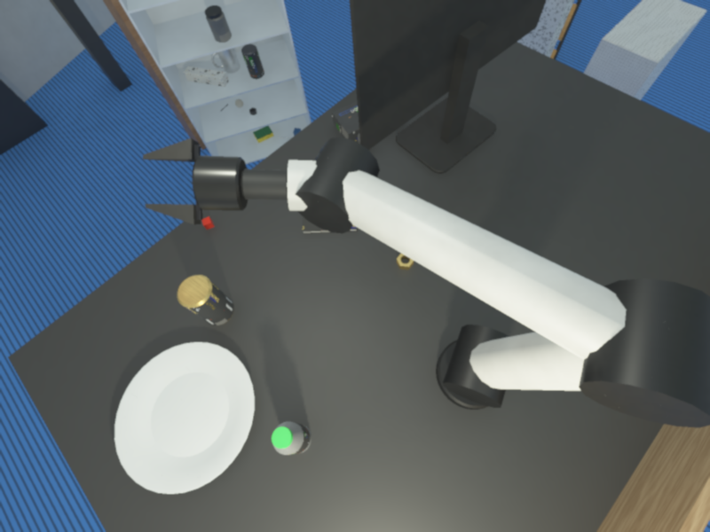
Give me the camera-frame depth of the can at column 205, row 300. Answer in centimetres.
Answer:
68.5 cm
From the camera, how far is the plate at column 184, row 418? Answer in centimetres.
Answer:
71.0 cm
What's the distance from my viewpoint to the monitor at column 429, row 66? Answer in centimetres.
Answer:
71.4 cm
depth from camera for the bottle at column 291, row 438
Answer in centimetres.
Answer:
57.4 cm
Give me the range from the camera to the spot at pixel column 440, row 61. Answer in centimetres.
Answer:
73.0 cm
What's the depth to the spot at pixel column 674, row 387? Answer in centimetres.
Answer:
30.0 cm
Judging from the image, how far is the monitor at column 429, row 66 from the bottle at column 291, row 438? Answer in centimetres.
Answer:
70.2 cm
